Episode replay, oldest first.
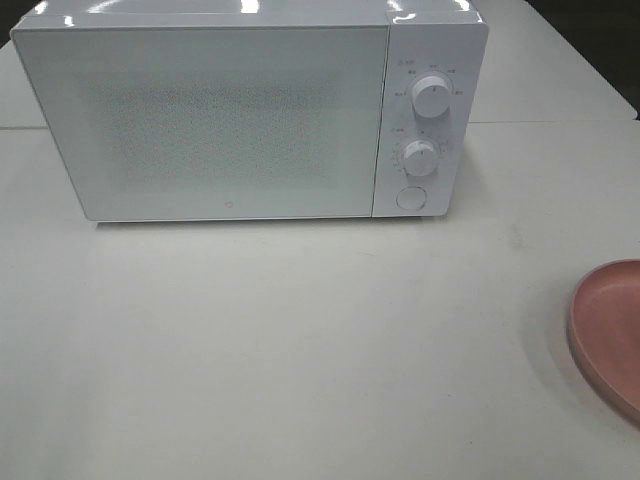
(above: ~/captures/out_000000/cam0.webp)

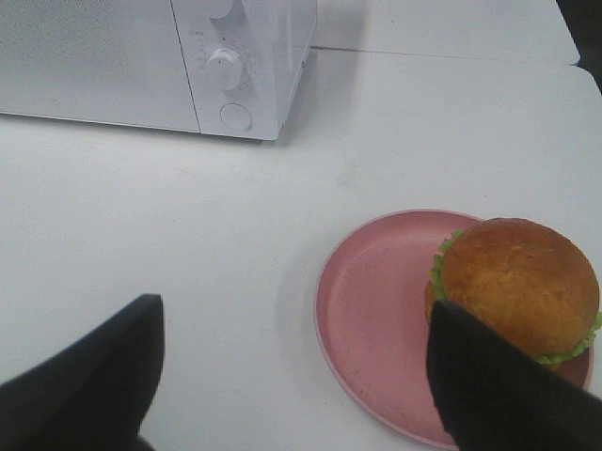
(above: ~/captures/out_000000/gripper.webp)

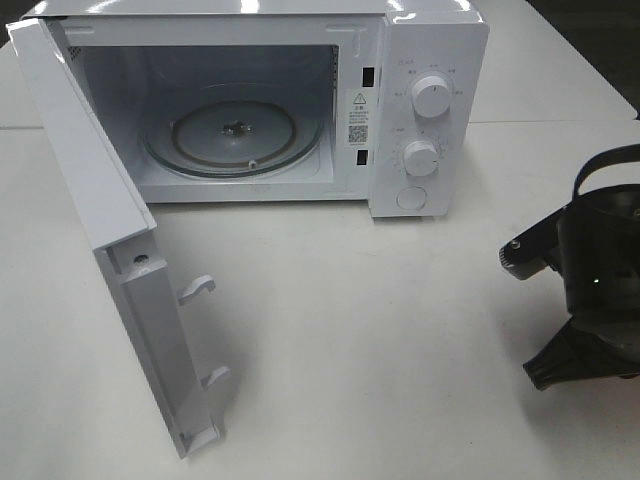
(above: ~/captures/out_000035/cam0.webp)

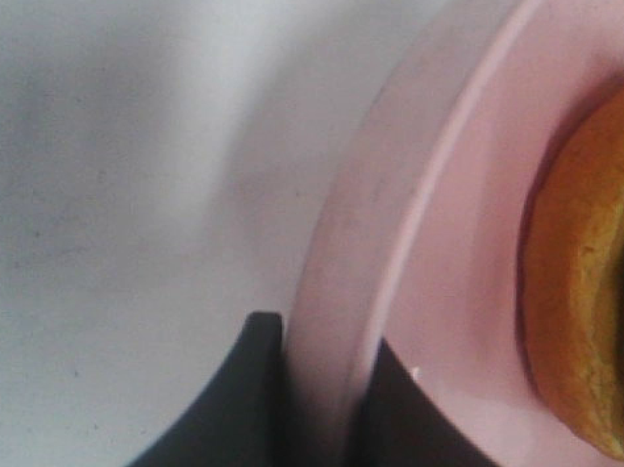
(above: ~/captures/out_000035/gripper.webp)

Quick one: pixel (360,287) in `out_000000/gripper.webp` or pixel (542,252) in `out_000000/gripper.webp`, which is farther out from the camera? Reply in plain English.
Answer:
Pixel (360,287) in `out_000000/gripper.webp`, it's more distant.
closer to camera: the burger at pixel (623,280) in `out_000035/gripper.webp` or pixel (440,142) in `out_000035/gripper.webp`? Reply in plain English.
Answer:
Pixel (440,142) in `out_000035/gripper.webp` is closer to the camera.
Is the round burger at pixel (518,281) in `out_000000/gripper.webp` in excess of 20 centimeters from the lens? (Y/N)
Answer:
Y
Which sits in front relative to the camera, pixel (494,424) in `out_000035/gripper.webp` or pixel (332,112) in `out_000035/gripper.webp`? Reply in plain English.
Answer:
Closer: pixel (494,424) in `out_000035/gripper.webp`
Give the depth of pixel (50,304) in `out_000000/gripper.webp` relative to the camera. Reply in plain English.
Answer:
Looks like 41.5 centimeters.
